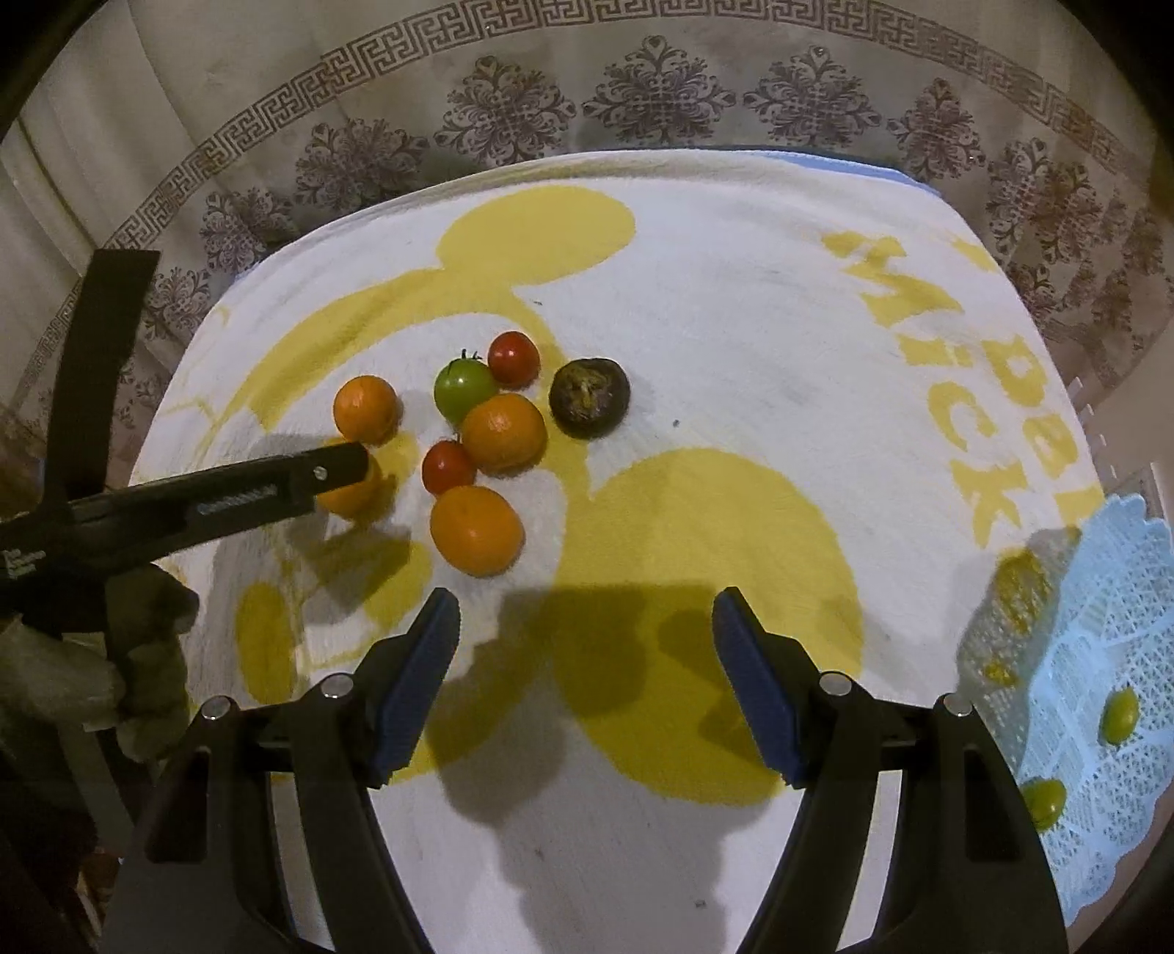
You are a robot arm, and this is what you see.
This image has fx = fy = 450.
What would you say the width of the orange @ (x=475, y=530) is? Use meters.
Looks like 0.04 m.
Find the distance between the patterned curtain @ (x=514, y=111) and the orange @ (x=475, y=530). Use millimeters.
416 mm or so.
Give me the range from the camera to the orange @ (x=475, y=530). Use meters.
That's 0.18 m.
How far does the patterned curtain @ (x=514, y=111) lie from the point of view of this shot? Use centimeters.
About 33 cm from the camera.
